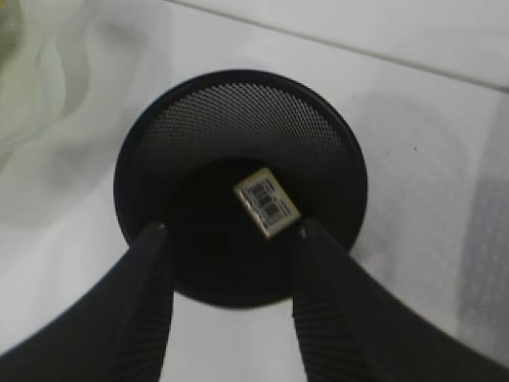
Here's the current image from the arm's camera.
How far is the eraser seen at (265,200) from the end of the gripper fingers? Reply in plain English.
Answer: Measured from the fingertips, the eraser seen at (265,200) is 12.6 cm away.
